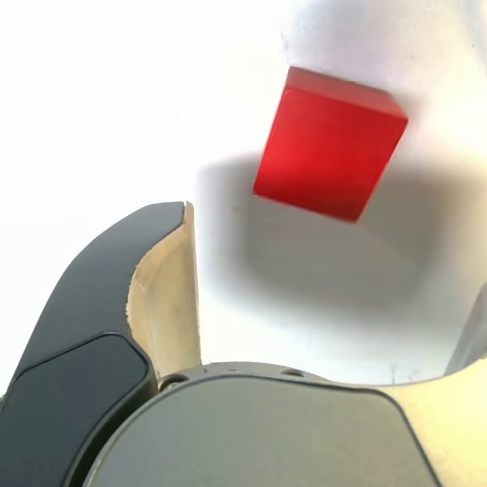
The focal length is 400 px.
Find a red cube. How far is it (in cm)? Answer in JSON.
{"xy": [329, 142], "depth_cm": 13.1}
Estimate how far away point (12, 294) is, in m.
0.28
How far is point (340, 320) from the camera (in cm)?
22.2
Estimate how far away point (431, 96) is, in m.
0.15
